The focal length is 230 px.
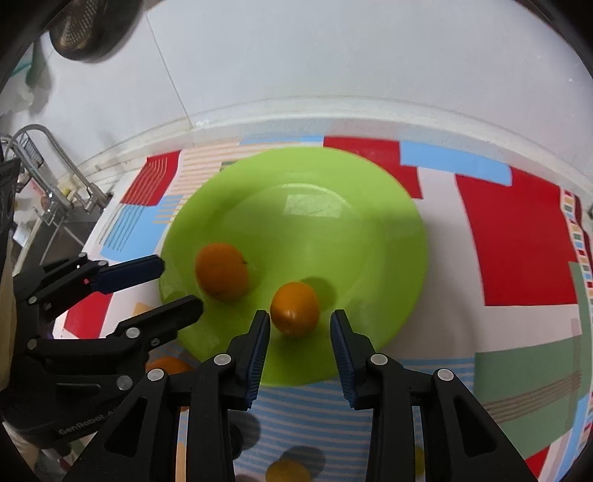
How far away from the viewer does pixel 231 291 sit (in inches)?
5.95

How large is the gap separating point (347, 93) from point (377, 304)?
0.216 meters

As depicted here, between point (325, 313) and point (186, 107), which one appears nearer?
point (325, 313)

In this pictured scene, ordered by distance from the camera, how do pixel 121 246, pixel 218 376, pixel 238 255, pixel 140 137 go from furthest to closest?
pixel 140 137
pixel 121 246
pixel 238 255
pixel 218 376

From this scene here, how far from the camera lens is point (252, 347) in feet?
0.272

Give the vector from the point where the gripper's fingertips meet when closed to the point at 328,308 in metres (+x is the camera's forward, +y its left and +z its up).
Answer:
(0.020, -0.018, 0.001)

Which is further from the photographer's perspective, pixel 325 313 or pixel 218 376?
pixel 325 313

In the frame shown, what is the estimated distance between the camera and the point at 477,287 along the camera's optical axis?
0.467ft

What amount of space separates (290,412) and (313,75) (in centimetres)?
29.9

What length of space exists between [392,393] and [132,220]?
1.060 ft

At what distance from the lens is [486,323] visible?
0.126 meters

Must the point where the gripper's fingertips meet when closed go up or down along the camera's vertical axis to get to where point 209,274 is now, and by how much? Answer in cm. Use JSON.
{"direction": "up", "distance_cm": 2.4}

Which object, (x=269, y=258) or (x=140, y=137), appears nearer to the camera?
(x=269, y=258)

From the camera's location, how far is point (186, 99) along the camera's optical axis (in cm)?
22.3

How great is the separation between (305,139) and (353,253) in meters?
0.152

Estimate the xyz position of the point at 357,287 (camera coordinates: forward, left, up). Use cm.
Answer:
(15.2, -3.9, -2.2)

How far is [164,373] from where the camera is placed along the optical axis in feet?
0.201

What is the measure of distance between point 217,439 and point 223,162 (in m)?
0.278

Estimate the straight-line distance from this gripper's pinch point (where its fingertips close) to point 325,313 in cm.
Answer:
2.3

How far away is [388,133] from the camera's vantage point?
214 millimetres

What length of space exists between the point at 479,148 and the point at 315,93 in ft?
0.666

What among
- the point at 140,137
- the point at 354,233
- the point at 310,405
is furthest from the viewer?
the point at 140,137

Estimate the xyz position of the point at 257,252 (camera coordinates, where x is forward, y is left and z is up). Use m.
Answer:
(0.182, 0.034, 0.002)

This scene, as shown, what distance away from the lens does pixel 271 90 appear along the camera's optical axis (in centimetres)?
21.0

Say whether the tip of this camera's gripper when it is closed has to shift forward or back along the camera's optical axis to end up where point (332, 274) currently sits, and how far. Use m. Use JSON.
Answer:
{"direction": "forward", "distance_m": 0.034}

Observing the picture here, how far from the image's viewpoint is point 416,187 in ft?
0.658

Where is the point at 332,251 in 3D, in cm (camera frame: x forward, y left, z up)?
(17.3, -2.5, 0.3)
